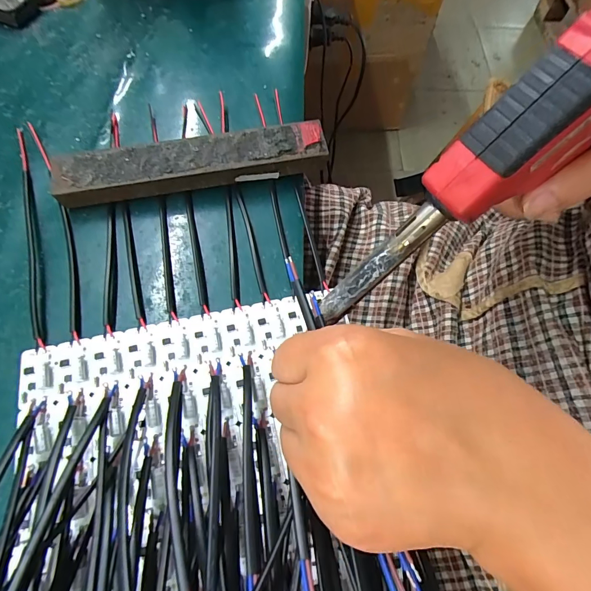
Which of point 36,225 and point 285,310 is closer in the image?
point 285,310

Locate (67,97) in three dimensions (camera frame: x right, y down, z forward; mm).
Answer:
(-193, -168, 306)

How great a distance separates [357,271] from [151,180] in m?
0.161

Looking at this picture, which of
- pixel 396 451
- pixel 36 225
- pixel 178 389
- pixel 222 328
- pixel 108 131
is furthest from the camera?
pixel 108 131

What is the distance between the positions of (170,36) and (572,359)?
0.419 meters

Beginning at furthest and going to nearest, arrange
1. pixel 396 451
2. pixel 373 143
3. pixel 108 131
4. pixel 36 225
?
pixel 373 143, pixel 108 131, pixel 36 225, pixel 396 451

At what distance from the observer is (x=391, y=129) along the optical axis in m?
1.286

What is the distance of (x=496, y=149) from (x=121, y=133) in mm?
276

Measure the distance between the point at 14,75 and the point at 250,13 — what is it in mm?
224

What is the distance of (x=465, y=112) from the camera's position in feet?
4.572

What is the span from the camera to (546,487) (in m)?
0.111

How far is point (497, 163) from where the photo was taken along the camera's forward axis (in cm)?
14.3

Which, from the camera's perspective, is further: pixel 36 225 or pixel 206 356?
pixel 36 225

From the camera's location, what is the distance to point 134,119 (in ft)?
0.978

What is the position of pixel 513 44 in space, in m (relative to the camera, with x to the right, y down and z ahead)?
(0.945, -1.086, 1.561)

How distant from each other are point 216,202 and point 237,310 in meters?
0.091

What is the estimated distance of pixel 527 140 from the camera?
137 mm

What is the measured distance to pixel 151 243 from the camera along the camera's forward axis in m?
0.251

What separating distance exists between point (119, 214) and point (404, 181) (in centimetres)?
50.4

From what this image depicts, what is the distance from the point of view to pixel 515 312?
0.809 feet

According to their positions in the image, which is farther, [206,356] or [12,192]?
[12,192]

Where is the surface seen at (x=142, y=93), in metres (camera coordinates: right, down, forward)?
(-0.132, -0.175, 0.312)

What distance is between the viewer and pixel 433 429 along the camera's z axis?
0.117m
